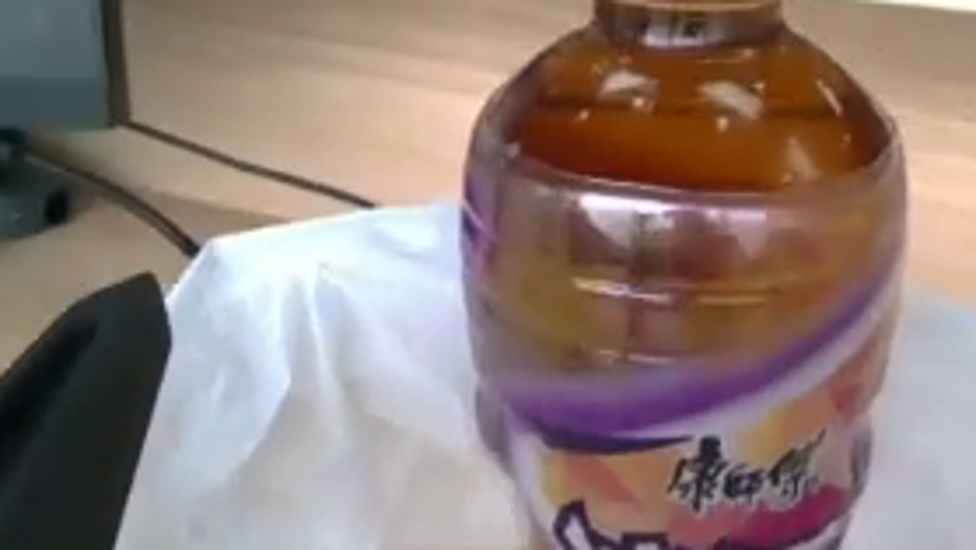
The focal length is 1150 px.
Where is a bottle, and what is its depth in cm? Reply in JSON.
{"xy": [687, 183], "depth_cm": 14.9}
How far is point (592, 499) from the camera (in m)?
0.165
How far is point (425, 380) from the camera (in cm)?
25.2
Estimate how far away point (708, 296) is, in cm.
14.9
